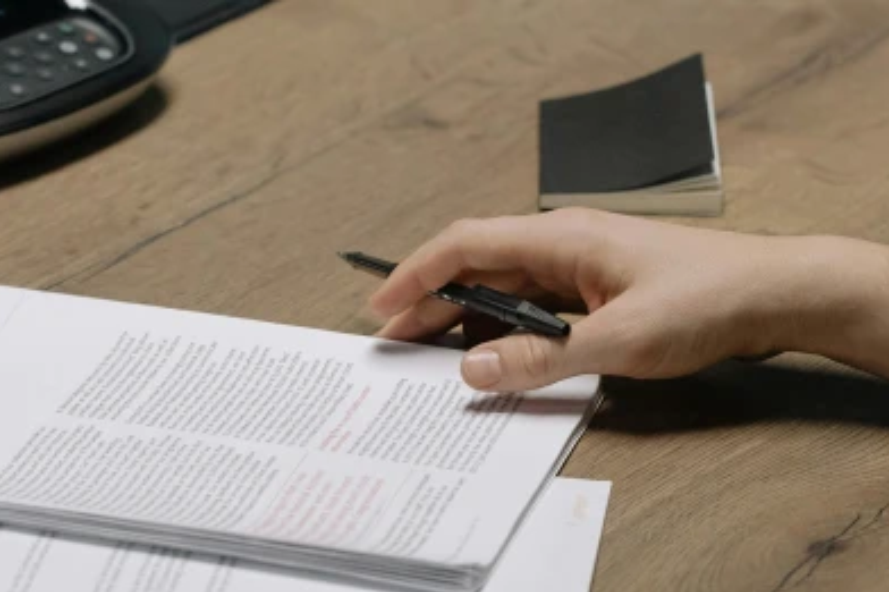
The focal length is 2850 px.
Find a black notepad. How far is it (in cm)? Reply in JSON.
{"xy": [633, 146], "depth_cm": 129.3}
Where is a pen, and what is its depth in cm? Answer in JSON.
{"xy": [475, 298], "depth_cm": 116.4}
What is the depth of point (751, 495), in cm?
109.5
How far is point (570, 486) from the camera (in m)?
1.097
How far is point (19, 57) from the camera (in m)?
1.332
